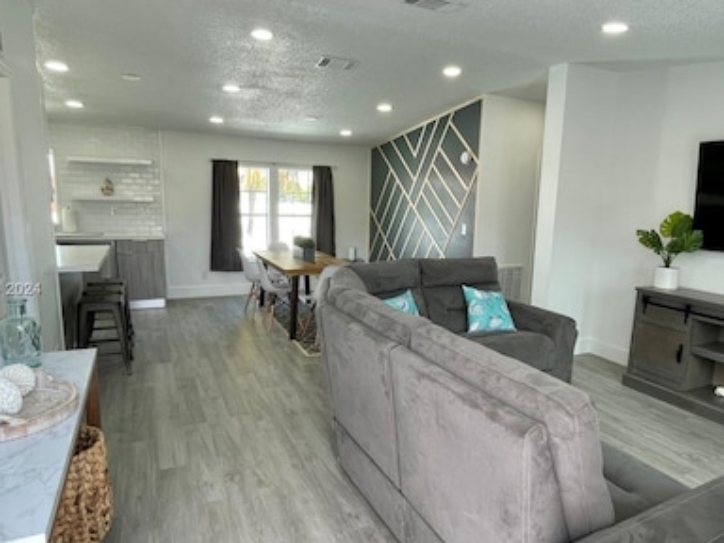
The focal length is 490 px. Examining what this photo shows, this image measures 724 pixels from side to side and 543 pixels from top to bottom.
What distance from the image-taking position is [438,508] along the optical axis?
5.16 ft

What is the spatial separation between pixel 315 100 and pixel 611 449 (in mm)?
4228

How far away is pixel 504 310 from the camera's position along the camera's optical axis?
3.56 metres

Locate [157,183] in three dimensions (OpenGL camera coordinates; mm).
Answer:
(-2785, 1192, -7219)

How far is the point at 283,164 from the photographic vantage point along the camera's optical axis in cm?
776

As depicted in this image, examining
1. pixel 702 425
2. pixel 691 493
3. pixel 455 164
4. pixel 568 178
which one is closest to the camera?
pixel 691 493

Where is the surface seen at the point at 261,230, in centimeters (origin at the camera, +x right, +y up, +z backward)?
(-150, 60, -784)

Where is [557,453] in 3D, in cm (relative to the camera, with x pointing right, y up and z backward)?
(48, -45, -115)

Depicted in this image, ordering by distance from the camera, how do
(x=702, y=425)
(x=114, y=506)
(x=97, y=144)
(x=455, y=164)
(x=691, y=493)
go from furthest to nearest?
(x=97, y=144), (x=455, y=164), (x=702, y=425), (x=114, y=506), (x=691, y=493)

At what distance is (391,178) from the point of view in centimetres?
734

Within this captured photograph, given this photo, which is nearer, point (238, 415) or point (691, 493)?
point (691, 493)

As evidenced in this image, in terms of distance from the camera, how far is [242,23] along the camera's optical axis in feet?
10.1

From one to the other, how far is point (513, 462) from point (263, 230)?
7000mm

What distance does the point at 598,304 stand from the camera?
4.29 m

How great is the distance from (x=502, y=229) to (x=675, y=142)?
1.81 meters

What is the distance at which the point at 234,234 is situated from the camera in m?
7.46

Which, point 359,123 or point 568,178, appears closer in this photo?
point 568,178

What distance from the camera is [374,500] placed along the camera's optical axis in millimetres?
2145

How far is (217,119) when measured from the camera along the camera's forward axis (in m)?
6.24

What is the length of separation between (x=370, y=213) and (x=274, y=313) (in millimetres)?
2936

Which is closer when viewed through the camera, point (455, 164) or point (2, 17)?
point (2, 17)

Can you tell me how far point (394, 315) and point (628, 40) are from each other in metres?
2.49

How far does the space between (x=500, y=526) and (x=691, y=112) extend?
148 inches
